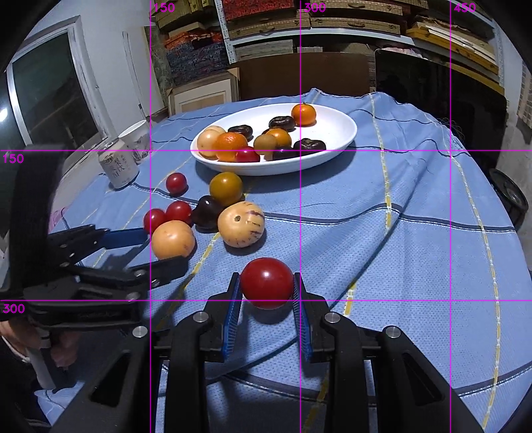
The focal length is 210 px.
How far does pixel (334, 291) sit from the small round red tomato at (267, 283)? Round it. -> The direct distance between the small round red tomato at (267, 283) and pixel (334, 291) works out to 6 cm.
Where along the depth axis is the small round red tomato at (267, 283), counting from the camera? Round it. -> From the viewpoint of this photo, the small round red tomato at (267, 283) is 10 cm away.
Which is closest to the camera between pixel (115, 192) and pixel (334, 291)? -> Looking at pixel (115, 192) and pixel (334, 291), the camera sits closer to pixel (334, 291).
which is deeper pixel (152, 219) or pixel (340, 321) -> Measured from the camera, the farther of pixel (152, 219) and pixel (340, 321) is pixel (152, 219).
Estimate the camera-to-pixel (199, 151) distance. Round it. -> Pixel (199, 151) lies at roughly 27 cm from the camera.
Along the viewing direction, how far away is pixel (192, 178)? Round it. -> Relative to the camera, pixel (192, 178) sits at a depth of 28 cm.
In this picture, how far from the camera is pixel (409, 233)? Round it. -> The distance between the lens and pixel (409, 233) is 16 cm.
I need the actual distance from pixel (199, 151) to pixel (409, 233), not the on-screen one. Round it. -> The segment joining pixel (199, 151) and pixel (409, 233) has a length of 28 cm.
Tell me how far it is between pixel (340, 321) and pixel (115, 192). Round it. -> The vector from pixel (340, 321) to pixel (115, 192) has a length of 42 cm.
